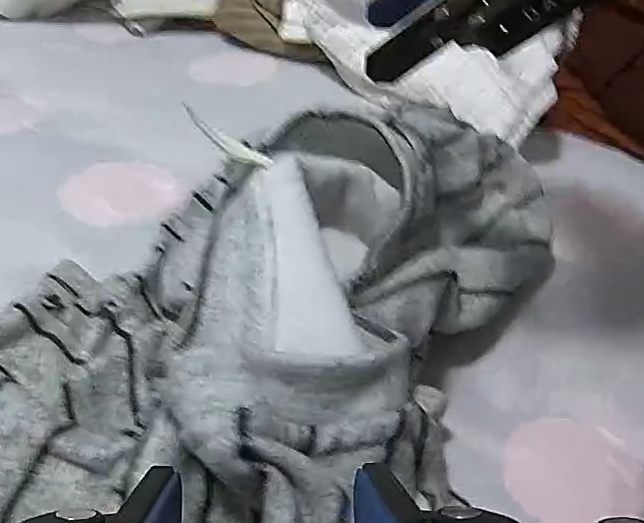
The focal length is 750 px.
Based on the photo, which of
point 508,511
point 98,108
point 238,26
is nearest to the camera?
point 508,511

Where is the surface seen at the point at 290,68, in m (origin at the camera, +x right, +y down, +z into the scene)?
(-0.024, -0.151, 0.571)

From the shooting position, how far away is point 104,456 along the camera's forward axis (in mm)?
201

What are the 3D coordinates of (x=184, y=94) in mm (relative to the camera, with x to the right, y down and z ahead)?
(-99, -123, 529)

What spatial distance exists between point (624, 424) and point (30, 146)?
1.293 feet

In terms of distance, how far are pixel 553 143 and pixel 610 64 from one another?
0.081 metres

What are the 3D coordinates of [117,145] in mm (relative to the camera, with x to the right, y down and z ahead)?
(-133, -77, 472)

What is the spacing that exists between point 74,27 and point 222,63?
0.534ft

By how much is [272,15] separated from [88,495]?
1.500ft

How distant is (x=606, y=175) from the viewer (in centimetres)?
49.0

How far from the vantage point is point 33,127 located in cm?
48.6

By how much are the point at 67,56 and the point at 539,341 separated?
17.19 inches

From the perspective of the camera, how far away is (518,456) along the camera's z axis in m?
0.308

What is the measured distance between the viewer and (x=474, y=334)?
0.363 meters

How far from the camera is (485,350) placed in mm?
355

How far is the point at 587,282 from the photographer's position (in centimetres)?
40.1

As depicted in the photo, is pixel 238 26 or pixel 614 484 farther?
pixel 238 26

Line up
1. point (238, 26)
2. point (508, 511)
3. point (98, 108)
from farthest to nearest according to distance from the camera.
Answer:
point (238, 26), point (98, 108), point (508, 511)

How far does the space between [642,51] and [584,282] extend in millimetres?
231

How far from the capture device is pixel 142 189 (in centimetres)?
43.3

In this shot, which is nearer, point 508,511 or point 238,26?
point 508,511

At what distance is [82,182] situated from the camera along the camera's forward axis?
0.436 metres
